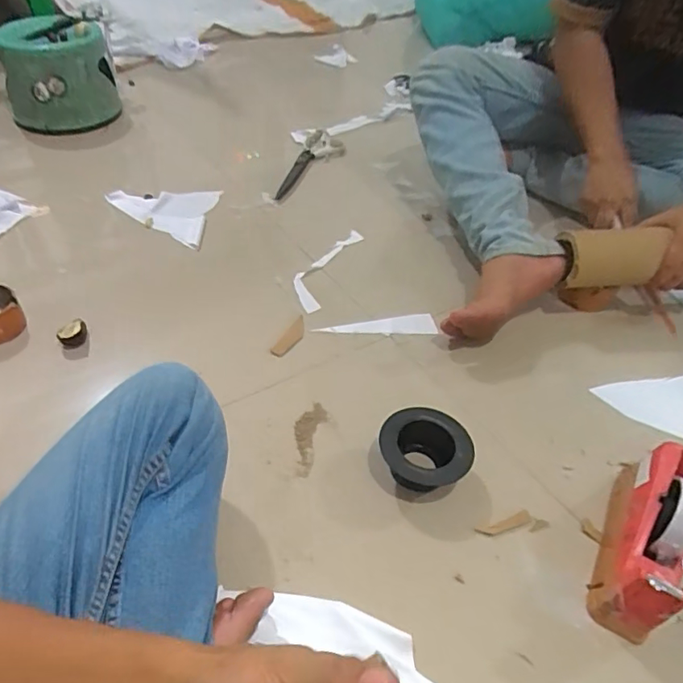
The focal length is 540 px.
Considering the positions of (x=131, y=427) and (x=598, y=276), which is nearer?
(x=131, y=427)

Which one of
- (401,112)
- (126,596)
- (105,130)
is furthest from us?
(401,112)

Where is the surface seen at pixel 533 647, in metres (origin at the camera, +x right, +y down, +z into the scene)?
(0.193, 0.312, 0.542)

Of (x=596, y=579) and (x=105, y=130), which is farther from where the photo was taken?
(x=105, y=130)

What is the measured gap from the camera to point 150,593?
409 millimetres

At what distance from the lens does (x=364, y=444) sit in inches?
26.95

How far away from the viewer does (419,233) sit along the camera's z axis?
3.517 feet

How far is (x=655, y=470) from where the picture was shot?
0.614 meters

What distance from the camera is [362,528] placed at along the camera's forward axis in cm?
61.1

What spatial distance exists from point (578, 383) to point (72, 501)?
2.268 ft

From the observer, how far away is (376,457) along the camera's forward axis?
2.201 ft

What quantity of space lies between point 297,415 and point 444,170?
0.553 m

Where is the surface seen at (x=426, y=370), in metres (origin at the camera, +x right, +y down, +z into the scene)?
(0.122, 0.047, 0.808)

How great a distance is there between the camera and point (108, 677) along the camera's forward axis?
0.909 feet

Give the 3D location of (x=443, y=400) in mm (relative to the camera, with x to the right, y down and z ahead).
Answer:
(138, 86, 759)

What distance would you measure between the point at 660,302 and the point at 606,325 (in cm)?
13.1

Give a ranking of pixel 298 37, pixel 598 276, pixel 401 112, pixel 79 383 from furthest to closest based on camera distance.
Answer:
pixel 298 37 → pixel 401 112 → pixel 598 276 → pixel 79 383

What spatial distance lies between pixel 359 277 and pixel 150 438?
1.920ft

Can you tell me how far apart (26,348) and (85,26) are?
92.6 cm

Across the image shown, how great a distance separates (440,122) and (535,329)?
433mm

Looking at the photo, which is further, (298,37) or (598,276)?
(298,37)

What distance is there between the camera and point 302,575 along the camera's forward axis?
56.5 cm

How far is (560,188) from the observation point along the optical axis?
1208 millimetres
